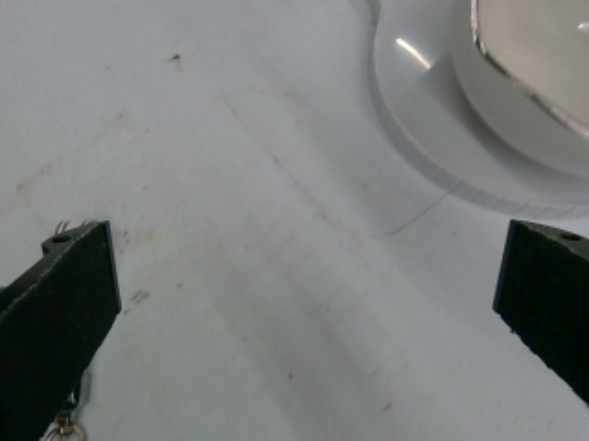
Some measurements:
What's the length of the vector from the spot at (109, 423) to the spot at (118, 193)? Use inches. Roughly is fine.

5 in

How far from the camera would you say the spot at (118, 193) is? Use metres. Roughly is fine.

0.21 m

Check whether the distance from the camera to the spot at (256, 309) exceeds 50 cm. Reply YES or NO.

NO

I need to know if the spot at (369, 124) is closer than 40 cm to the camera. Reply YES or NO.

YES

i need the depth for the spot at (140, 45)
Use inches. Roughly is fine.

10 in

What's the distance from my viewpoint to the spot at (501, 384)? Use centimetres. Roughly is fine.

18 cm

